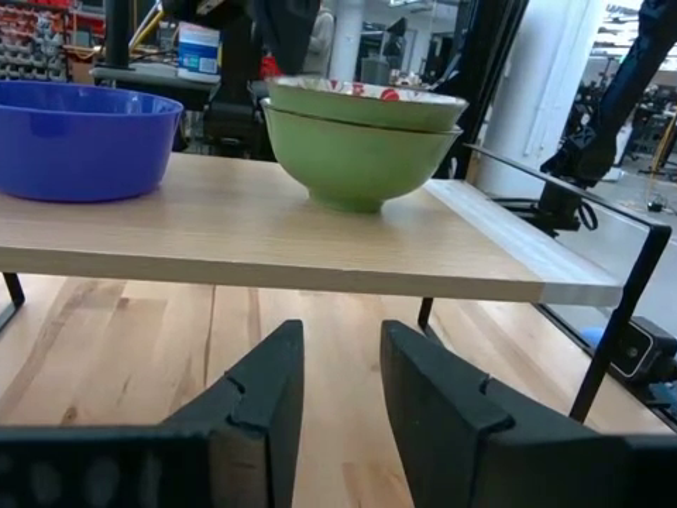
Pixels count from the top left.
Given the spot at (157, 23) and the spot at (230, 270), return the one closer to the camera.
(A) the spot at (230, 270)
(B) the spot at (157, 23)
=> A
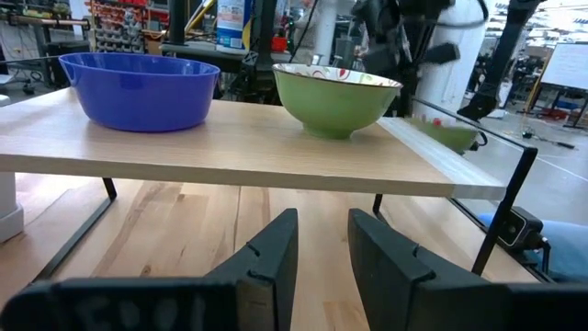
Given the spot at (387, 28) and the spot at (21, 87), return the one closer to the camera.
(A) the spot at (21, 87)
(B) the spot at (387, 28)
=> B
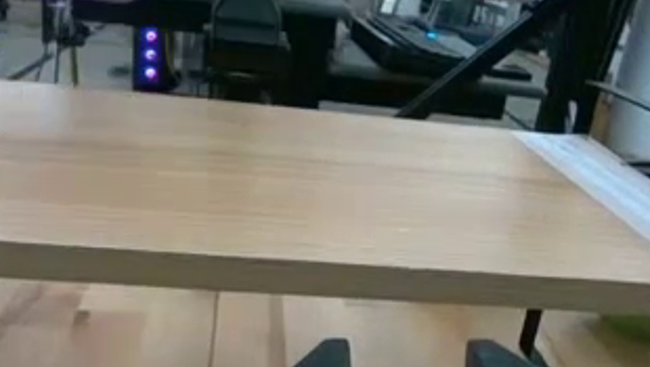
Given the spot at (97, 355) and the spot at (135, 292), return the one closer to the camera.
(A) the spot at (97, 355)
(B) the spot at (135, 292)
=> A
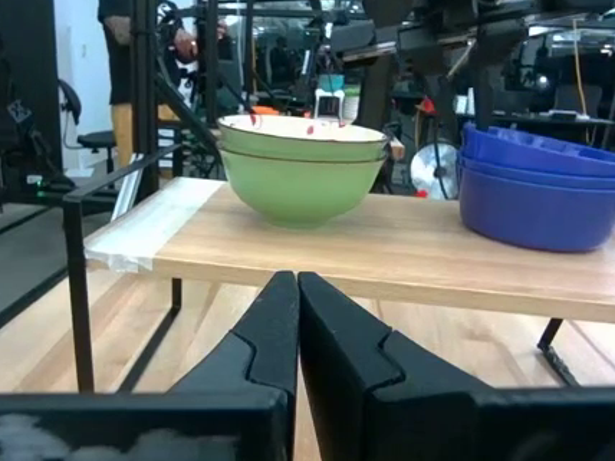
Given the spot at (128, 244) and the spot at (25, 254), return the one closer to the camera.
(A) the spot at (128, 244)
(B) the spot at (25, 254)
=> A
